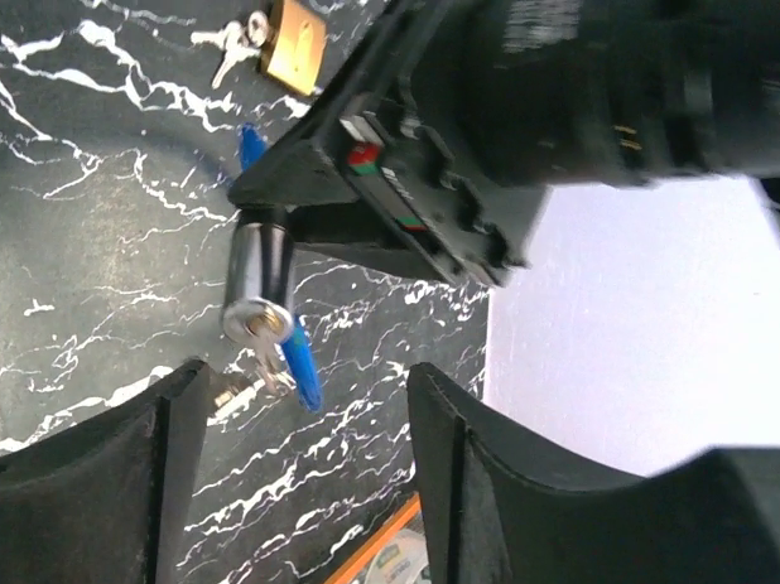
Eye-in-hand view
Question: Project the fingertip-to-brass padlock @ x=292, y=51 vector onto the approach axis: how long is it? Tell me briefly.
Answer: About 32.2 cm, forward only.

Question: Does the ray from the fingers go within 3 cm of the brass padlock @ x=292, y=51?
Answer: No.

